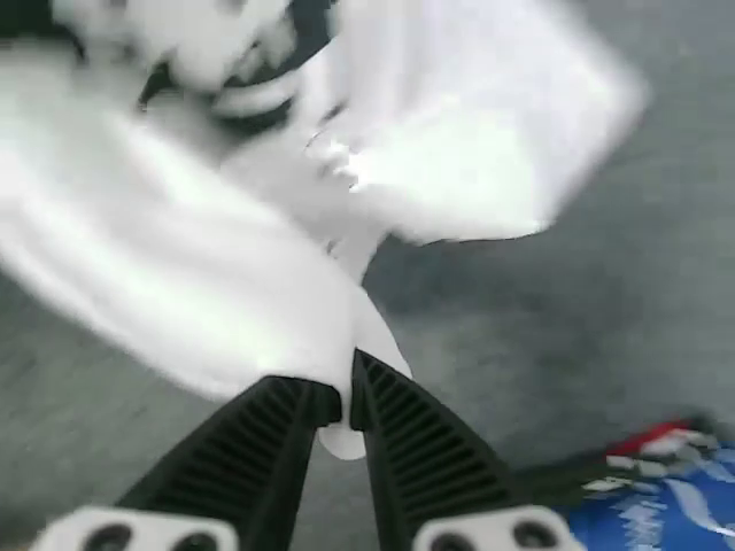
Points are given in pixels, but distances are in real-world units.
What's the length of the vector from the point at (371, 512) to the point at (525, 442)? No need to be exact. 10 cm.
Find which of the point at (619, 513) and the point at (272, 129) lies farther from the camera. The point at (619, 513).
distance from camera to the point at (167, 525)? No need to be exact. 7 cm.
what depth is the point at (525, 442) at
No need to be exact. 31 cm.
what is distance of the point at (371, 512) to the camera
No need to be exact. 29 cm.
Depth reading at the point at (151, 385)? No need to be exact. 26 cm.
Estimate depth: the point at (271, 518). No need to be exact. 8 cm.
